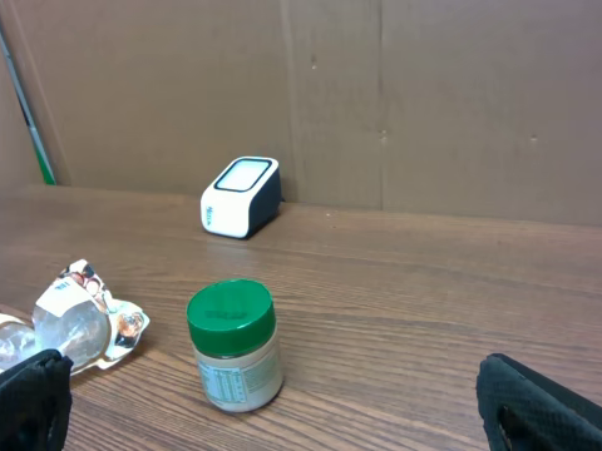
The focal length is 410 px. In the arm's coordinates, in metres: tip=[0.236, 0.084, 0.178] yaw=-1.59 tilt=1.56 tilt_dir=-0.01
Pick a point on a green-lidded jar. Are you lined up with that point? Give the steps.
Green-lidded jar: at (230, 308)
Where the gripper would land, going straight down: below the image
Error right in the image ≈ -0.052 m
Error up in the image ≈ 0.178 m
Image right, in the arm's axes = (cos(yaw), sin(yaw)) = (cos(-1.59), sin(-1.59)) = (-0.019, -1.000)
Image up, in the arm's axes = (-sin(yaw), cos(yaw)) = (1.000, -0.019)
Move = error right × image right + error up × image up = -0.052 × (-0.019, -1.000) + 0.178 × (1.000, -0.019) = (0.179, 0.049) m
Target = tip + move = (0.236, 0.084) + (0.179, 0.049) = (0.415, 0.133) m
Distance to move = √(0.179² + 0.049²) = 0.186 m
Lined up (within 0.02 m)? 0.186 ≥ 0.02, so no
